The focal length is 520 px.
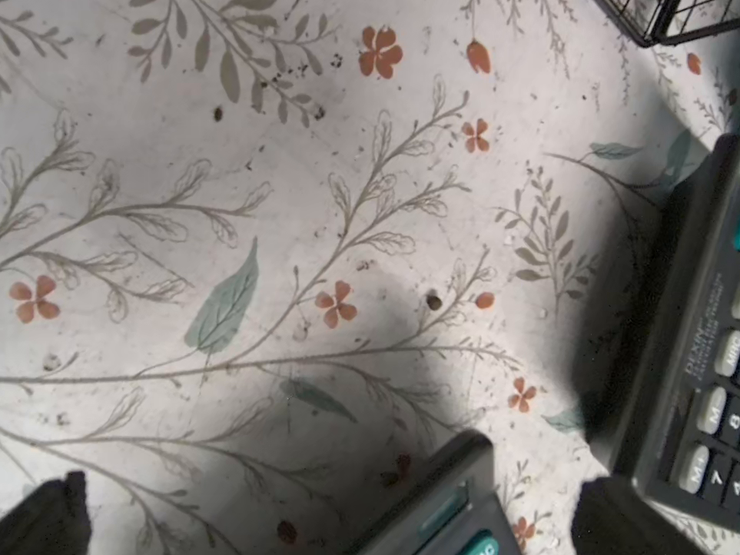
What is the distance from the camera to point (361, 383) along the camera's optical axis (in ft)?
0.585

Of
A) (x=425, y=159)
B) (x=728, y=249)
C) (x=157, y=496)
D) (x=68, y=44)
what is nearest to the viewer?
(x=68, y=44)

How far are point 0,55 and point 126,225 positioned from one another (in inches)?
2.06

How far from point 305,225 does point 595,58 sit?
13.4 cm

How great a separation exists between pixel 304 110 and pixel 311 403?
8.8 cm

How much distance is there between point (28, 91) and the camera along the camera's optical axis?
125mm

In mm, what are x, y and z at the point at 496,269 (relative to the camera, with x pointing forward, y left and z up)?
(196, -45, 4)

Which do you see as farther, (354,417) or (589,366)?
(589,366)

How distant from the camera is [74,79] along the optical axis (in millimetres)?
130

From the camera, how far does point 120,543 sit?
0.151 meters

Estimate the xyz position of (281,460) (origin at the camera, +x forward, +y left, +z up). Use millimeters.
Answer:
(170, 29, -53)

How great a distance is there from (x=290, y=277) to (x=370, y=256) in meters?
0.028

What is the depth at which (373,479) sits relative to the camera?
7.28 inches

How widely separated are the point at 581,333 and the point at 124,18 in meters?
0.194

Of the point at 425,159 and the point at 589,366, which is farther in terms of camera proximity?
the point at 589,366

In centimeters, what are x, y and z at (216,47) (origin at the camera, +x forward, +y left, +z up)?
(14.4, 4.6, 6.4)

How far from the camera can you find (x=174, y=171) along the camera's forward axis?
0.472 feet

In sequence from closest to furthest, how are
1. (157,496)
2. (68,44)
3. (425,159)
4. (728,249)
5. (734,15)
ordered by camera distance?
(68,44), (157,496), (425,159), (728,249), (734,15)

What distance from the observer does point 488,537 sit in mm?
174

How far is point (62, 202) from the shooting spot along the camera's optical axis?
133 mm

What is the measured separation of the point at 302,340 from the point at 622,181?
14.4cm

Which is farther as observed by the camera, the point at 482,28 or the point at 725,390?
the point at 725,390

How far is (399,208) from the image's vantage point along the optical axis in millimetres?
176
